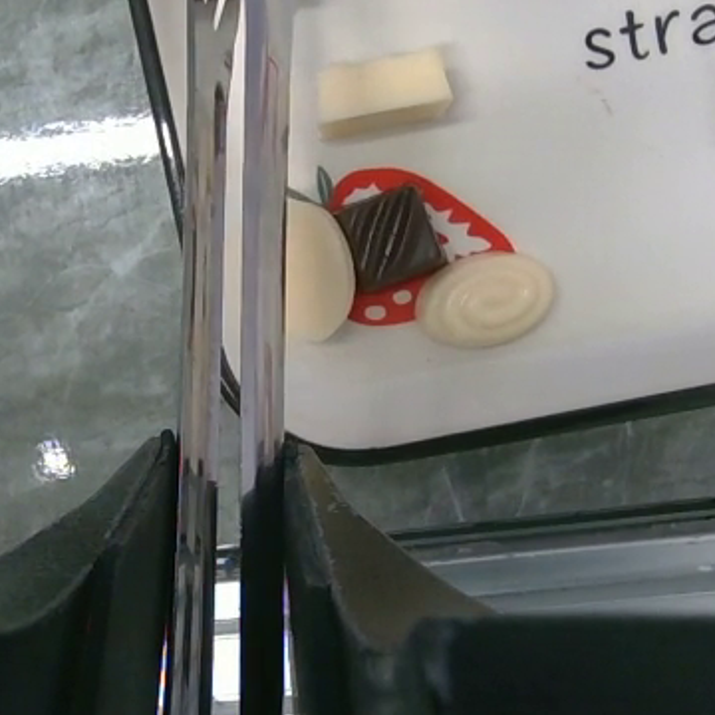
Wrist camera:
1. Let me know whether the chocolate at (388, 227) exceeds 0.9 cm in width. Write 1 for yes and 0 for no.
1
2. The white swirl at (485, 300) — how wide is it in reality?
About 3 cm across.
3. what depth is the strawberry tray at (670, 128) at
About 22 cm from the camera.
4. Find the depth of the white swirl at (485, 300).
I'd estimate 22 cm.
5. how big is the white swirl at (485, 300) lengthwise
around 4 cm
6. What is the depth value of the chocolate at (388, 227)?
I'd say 22 cm.
